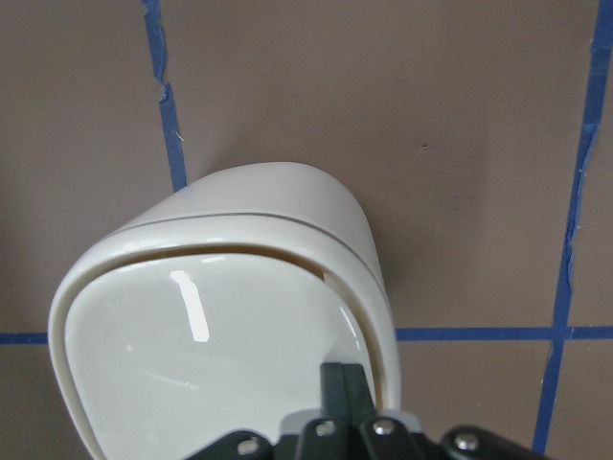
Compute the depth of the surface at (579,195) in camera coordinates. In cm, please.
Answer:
26.3
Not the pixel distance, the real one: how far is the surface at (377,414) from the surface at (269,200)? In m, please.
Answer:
0.088
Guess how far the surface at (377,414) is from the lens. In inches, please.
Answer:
4.8
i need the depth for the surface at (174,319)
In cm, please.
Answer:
15.1
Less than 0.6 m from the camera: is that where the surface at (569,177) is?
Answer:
Yes.
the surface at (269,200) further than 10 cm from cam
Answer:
Yes.
